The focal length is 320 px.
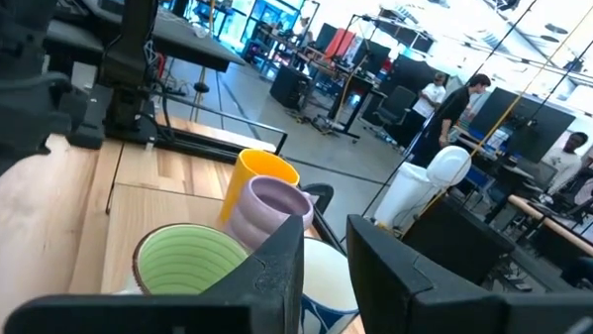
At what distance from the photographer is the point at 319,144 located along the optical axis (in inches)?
164.14

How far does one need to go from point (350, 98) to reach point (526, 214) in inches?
123.58

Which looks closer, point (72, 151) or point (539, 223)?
point (72, 151)

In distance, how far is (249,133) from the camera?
3.442m

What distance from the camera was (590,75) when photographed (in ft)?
14.133

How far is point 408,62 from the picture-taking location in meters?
4.940

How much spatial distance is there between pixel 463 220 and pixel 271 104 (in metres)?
3.294

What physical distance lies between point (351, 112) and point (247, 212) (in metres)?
4.848

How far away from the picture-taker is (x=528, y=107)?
2515mm

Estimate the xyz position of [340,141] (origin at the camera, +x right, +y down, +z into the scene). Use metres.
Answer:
(0.648, -0.382, 4.790)

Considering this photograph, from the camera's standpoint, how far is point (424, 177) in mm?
2697

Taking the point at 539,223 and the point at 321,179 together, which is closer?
the point at 539,223

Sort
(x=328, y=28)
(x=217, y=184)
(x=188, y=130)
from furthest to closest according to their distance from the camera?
(x=328, y=28), (x=188, y=130), (x=217, y=184)

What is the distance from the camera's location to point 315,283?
26.3 centimetres

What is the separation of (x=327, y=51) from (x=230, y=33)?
1.541m

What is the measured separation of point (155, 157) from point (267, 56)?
4.883 metres

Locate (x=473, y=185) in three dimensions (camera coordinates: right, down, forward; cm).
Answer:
(219.6, 23.3, 394.8)

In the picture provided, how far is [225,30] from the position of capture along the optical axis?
5.006m

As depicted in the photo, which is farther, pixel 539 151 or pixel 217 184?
pixel 539 151

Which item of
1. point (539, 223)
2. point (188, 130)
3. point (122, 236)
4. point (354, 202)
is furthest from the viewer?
point (354, 202)

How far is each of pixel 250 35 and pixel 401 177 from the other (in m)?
3.567

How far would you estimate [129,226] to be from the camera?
0.367 metres

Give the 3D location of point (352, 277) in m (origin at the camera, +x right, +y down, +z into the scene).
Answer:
(0.017, 0.034, 0.099)
